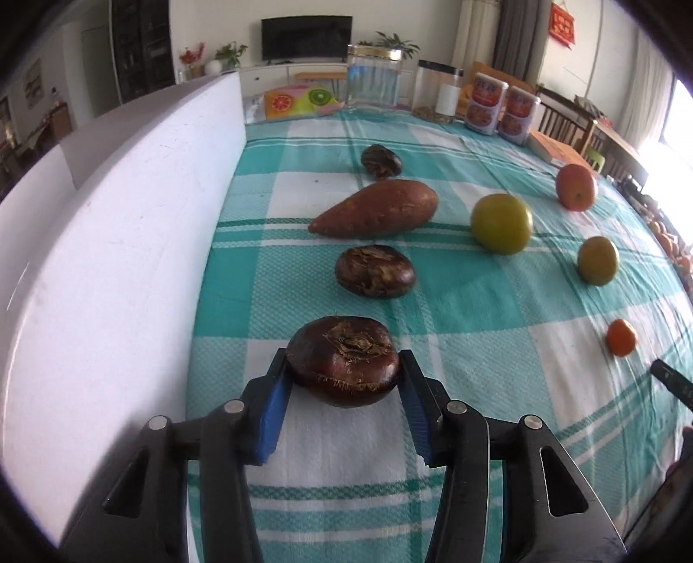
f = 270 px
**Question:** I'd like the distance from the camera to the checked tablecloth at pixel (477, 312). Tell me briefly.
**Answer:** Close to 152 millimeters.

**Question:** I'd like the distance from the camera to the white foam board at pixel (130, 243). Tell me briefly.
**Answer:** Close to 75 millimeters.

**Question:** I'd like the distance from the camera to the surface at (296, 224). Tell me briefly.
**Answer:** Close to 190 millimeters.

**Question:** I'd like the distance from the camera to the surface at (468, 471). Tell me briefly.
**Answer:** Close to 49 millimeters.

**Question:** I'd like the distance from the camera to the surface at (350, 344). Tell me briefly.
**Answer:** Close to 101 millimeters.

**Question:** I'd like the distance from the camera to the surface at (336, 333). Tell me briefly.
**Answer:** Close to 105 millimeters.

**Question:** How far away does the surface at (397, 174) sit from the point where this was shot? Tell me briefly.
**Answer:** Maybe 232 millimeters.

